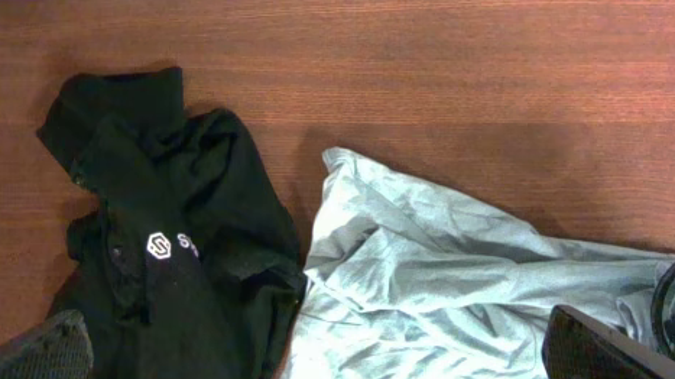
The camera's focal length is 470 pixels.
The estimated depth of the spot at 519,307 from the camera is 15.9 in.
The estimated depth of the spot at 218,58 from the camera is 18.6 in.
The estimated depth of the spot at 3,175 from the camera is 18.3 in.
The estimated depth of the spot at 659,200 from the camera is 16.9 in.
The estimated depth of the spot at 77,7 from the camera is 19.3 in.
